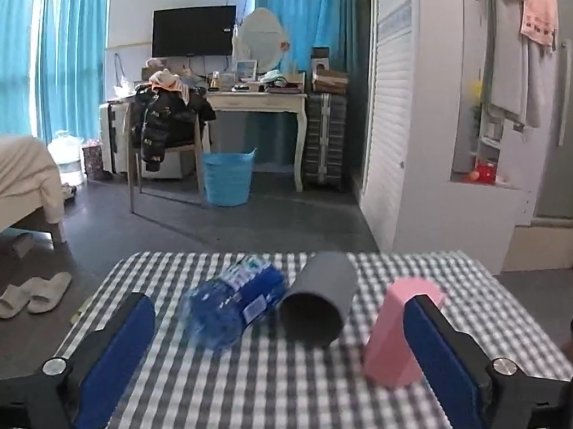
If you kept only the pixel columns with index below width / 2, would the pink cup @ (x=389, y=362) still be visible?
no
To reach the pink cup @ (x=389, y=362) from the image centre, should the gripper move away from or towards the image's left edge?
away from
